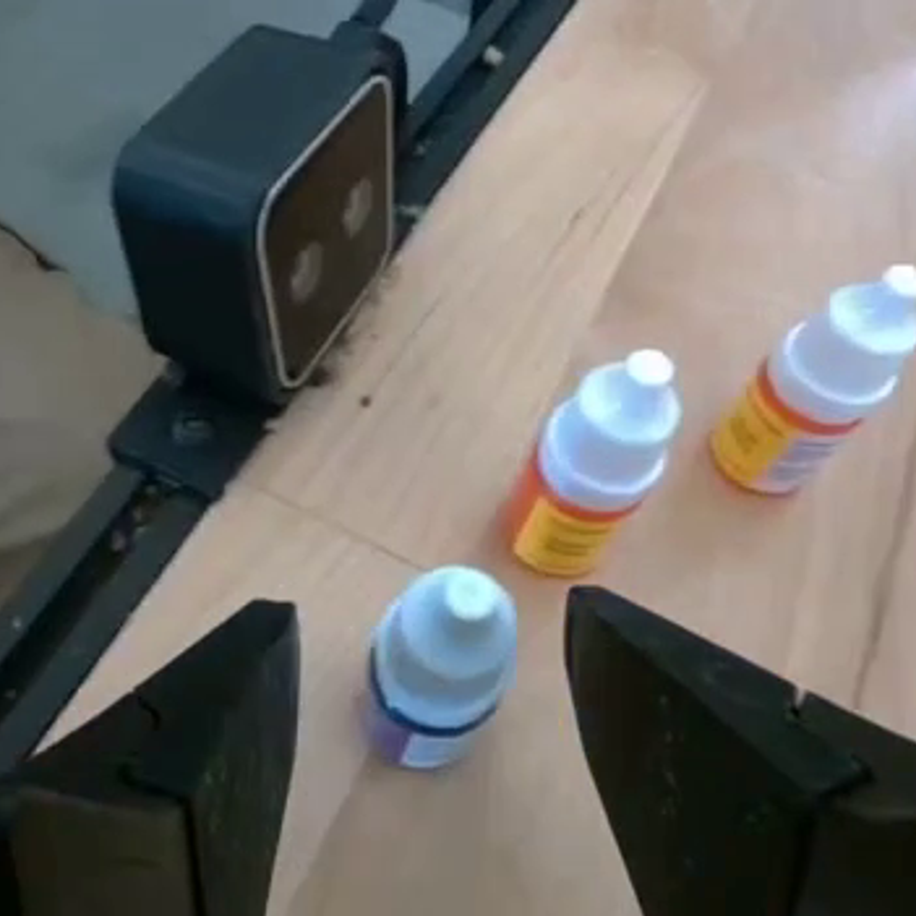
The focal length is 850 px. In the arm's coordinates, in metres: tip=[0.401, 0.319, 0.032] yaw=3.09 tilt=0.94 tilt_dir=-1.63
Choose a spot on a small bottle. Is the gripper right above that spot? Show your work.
Small bottle: pixel (437, 664)
Where the gripper would land: (435, 618)
Offset right in the image ≈ 0.000 m
Offset up in the image ≈ -0.006 m
Image right, in the arm's axes = (cos(yaw), sin(yaw)) = (cos(3.09), sin(3.09)) = (-0.999, 0.052)
Image up, in the arm's axes = (-sin(yaw), cos(yaw)) = (-0.052, -0.999)
Move = offset right × image right + offset up × image up = 0.000 × (-0.999, 0.052) + (-0.006) × (-0.052, -0.999) = (0.000, 0.006) m
Goal = tip + move = (0.401, 0.319) + (0.000, 0.006) = (0.401, 0.325) m
Length of the move = √(0.000² + 0.006²) = 0.006 m
Lined up (within 0.02 m)? 0.006 < 0.02, so yes
